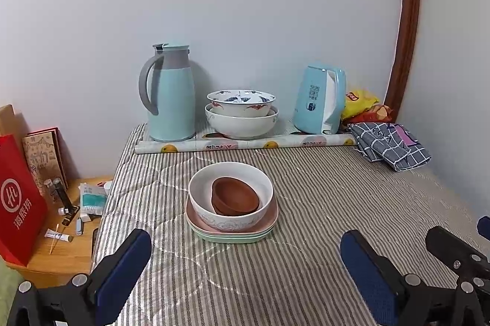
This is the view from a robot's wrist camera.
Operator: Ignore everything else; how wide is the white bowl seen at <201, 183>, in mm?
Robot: ~119 millimeters
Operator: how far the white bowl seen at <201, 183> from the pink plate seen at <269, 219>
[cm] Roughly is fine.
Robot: ~11 centimeters
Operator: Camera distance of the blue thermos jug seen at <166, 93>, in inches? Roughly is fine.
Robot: ~19 inches
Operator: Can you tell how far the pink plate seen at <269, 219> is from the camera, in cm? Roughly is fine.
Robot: ~33 centimeters
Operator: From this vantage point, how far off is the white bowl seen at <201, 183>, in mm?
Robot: ~342 millimeters
